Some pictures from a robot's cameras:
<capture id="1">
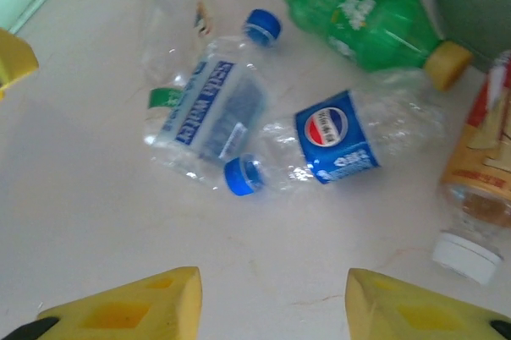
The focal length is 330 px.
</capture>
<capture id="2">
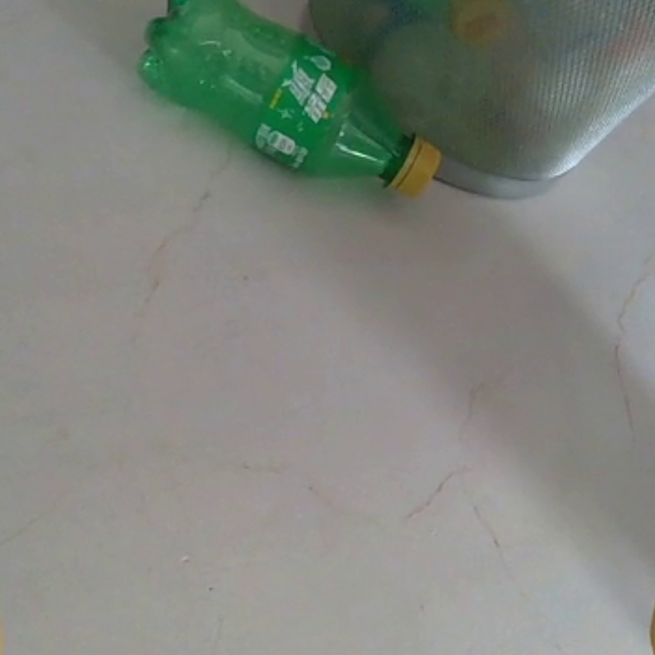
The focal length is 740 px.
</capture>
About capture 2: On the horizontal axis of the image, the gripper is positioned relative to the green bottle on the right.
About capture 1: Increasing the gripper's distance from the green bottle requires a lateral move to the left.
